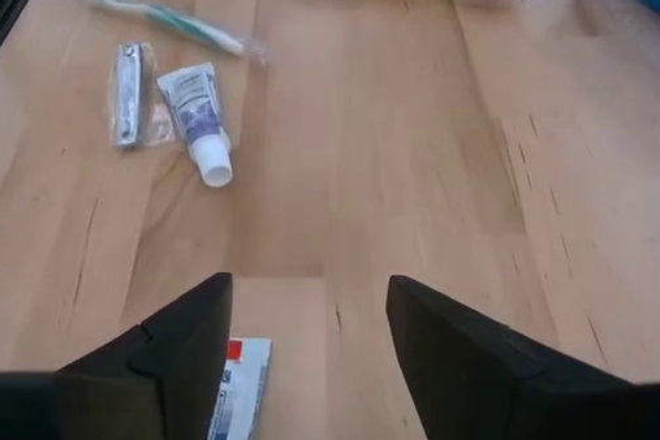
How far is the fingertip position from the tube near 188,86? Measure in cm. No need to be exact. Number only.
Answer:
18
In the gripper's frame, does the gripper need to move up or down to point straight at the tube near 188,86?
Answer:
up
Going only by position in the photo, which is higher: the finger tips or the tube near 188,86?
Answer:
the tube near 188,86
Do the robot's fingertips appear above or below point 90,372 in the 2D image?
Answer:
above
